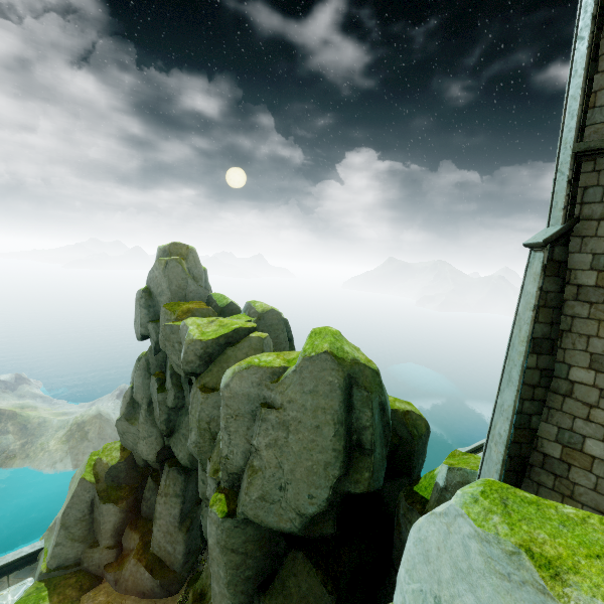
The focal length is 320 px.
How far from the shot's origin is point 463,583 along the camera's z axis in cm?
357

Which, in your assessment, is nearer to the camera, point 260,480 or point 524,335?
point 524,335

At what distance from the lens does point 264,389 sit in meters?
9.81

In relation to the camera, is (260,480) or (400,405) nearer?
(260,480)

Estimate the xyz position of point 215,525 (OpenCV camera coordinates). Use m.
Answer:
(-2.50, 6.52, 9.61)

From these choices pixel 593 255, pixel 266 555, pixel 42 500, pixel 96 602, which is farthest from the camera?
pixel 42 500

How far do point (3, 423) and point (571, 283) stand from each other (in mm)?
66645

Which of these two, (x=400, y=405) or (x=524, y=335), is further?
(x=400, y=405)

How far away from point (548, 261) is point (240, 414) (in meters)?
9.11

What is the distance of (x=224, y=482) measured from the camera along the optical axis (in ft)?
33.7

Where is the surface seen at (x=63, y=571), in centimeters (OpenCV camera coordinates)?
(-1410, 1594, 1985)

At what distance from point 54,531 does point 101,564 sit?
3879mm

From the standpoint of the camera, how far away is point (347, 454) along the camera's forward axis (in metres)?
9.12

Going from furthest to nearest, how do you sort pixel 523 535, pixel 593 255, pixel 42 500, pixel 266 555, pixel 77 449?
1. pixel 77 449
2. pixel 42 500
3. pixel 266 555
4. pixel 593 255
5. pixel 523 535

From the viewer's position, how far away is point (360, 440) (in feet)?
30.6

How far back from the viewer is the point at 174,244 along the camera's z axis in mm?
20368

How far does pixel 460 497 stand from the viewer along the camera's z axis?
425 centimetres

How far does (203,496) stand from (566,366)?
1346 centimetres

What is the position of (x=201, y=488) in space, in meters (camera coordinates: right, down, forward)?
(-4.05, 7.56, 13.36)

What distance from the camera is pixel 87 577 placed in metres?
19.7

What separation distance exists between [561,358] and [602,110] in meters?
5.40

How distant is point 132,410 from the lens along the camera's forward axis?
21.1 meters

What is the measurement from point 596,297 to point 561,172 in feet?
9.57
